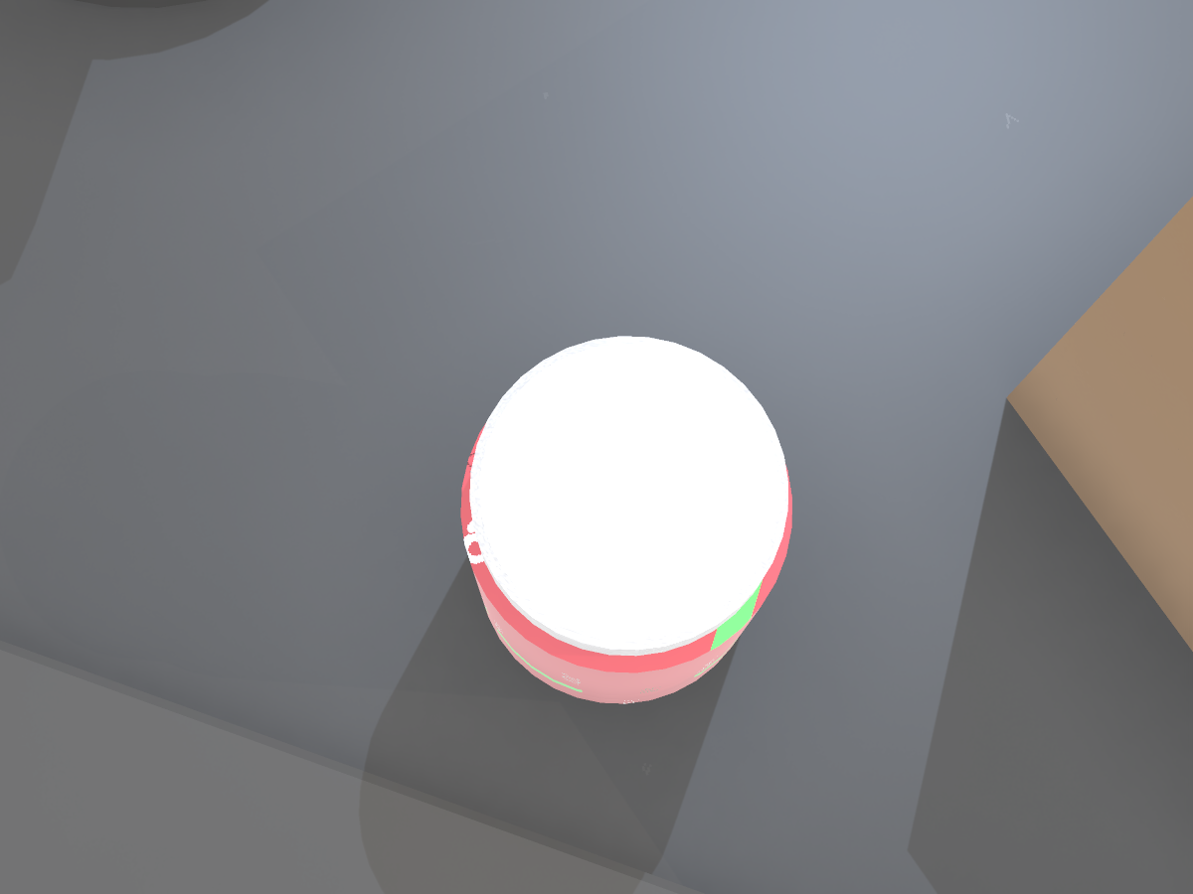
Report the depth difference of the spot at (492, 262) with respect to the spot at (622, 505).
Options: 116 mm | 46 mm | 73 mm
116 mm
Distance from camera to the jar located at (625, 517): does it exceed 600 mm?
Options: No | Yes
No
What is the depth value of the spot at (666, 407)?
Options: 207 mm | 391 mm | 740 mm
391 mm
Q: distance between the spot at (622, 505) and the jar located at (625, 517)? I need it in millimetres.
2 mm
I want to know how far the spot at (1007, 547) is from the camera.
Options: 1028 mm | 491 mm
491 mm
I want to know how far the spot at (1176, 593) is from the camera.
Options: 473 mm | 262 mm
473 mm
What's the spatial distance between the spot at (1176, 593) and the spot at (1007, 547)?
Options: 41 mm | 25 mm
41 mm
